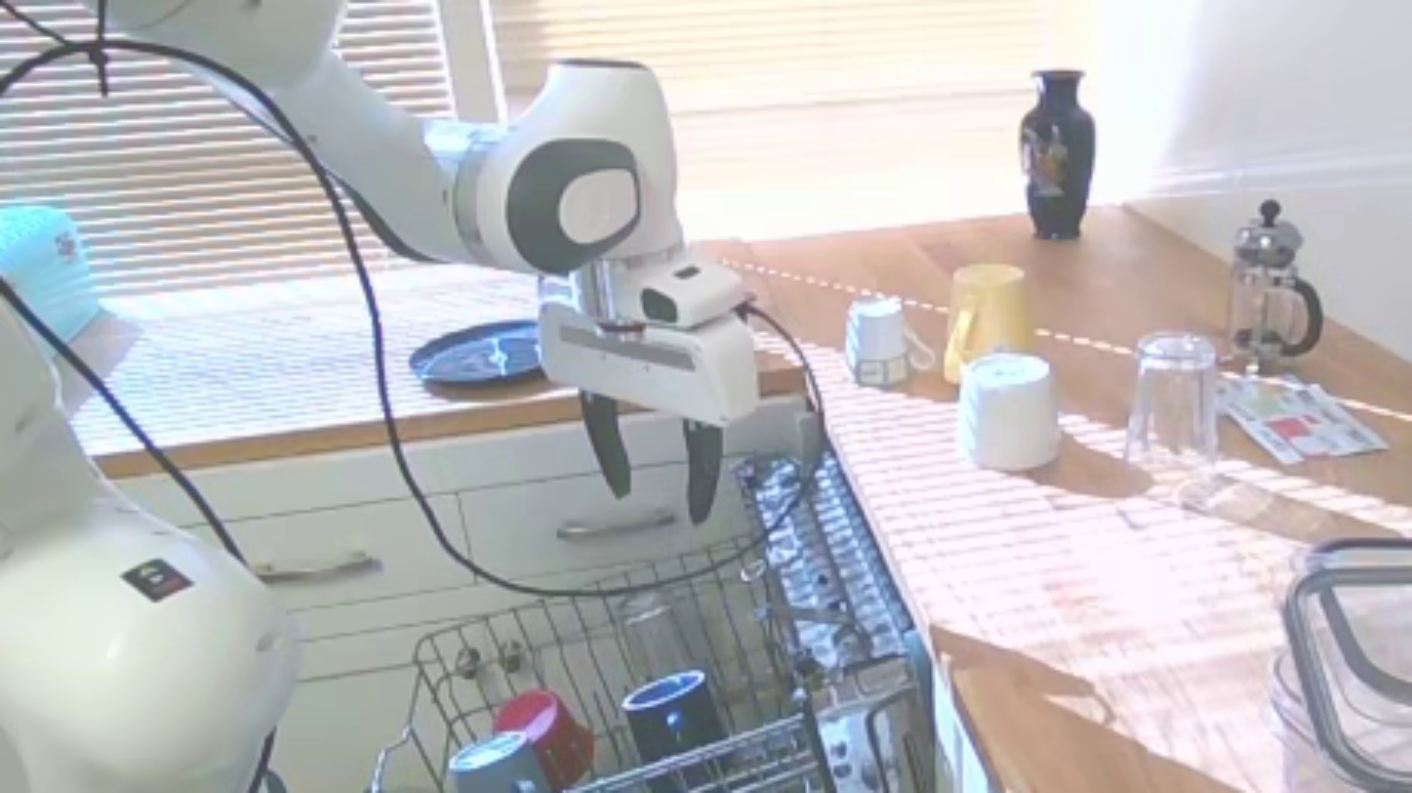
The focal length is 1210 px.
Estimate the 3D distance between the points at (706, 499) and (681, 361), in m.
0.125
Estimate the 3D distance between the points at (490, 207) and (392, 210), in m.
0.089
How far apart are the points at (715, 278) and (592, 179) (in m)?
0.130
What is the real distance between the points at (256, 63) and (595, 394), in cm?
40.9
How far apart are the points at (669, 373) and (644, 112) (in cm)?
18.8
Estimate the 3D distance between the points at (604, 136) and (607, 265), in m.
0.096
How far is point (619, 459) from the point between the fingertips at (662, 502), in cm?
5.1
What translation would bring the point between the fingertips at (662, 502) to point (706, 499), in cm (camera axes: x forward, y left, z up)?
-3.4, -3.9, 0.5
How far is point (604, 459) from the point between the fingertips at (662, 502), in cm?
6.0
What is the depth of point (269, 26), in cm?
57.7
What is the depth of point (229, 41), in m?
0.576
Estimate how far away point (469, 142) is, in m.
0.779
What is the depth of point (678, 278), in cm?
85.9
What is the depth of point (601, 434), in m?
0.974
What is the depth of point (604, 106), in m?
0.803
